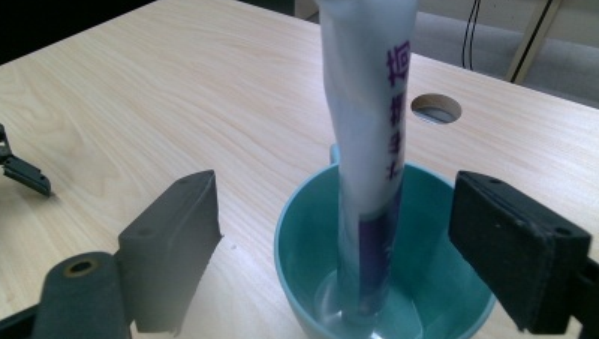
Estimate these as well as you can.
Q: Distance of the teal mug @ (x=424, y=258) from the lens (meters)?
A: It's about 0.176m away.
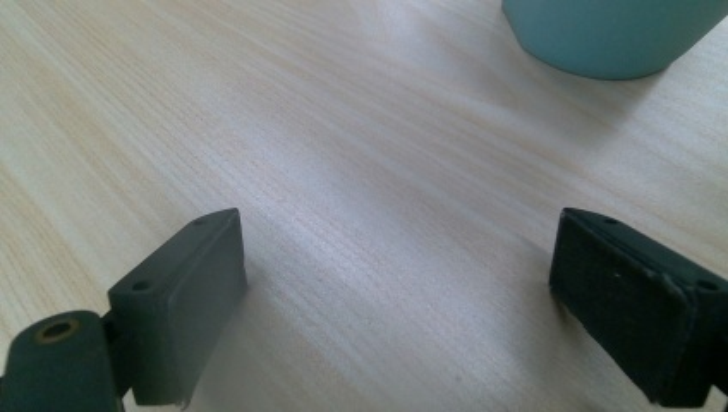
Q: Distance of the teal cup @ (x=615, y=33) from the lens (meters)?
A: It's about 0.118m away.
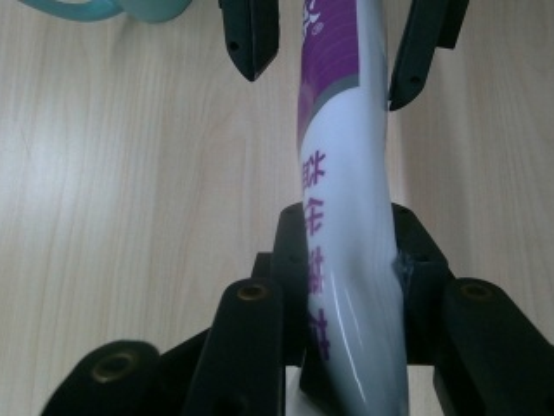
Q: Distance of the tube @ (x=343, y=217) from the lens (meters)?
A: It's about 0.078m away.
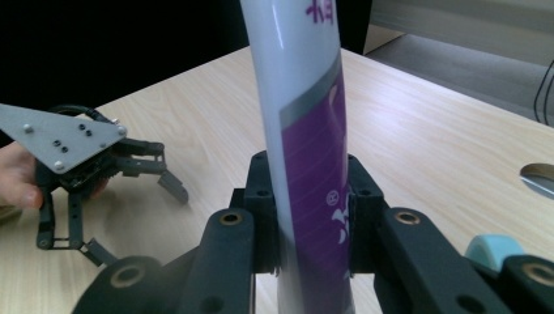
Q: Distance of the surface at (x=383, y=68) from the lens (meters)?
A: It's about 0.483m away.
